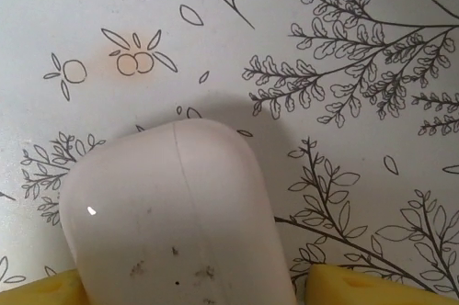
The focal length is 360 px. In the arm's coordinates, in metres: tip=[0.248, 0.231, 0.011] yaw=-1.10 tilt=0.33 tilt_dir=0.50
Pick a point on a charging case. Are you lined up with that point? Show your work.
Charging case: pixel (177, 231)
Going straight down, the gripper lands at: (203, 284)
Gap right in the image ≈ -0.006 m
Gap up in the image ≈ 0.020 m
Image right, in the arm's axes = (cos(yaw), sin(yaw)) = (cos(-1.10), sin(-1.10)) = (0.454, -0.891)
Image up, in the arm's axes = (-sin(yaw), cos(yaw)) = (0.891, 0.454)
Move = gap right × image right + gap up × image up = -0.006 × (0.454, -0.891) + 0.020 × (0.891, 0.454) = (0.015, 0.014) m
New position = tip + move = (0.248, 0.231) + (0.015, 0.014) = (0.263, 0.245) m
Distance to move = √(0.015² + 0.014²) = 0.021 m
Lined up (within 0.02 m)? 0.021 ≥ 0.02, so no
